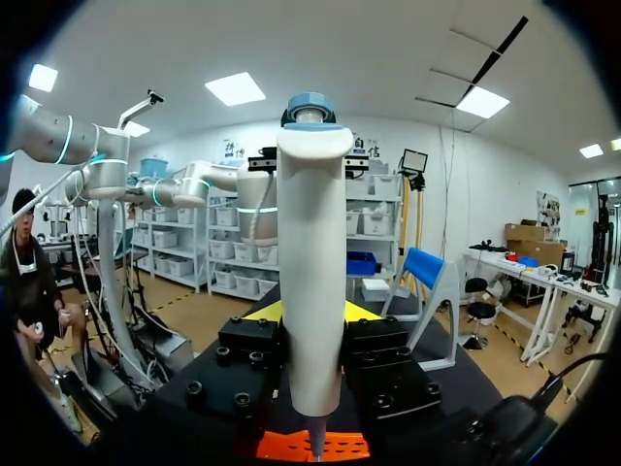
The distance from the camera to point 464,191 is 2.41 m.
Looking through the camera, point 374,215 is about 2.03 m away.
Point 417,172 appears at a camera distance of 1.88 m.
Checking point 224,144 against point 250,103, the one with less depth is point 250,103.
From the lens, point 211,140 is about 2.97 m away.
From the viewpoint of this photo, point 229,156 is 2.92 m away.
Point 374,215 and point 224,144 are 2.57 m apart.
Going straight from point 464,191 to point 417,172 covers 1.26 m.
